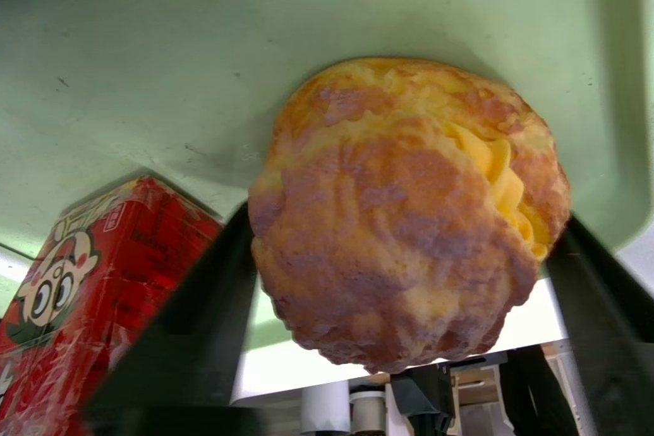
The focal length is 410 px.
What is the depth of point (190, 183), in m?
0.13
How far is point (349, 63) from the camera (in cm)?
9.0
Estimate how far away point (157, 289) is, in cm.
10.8
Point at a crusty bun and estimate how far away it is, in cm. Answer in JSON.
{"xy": [410, 188], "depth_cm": 6.9}
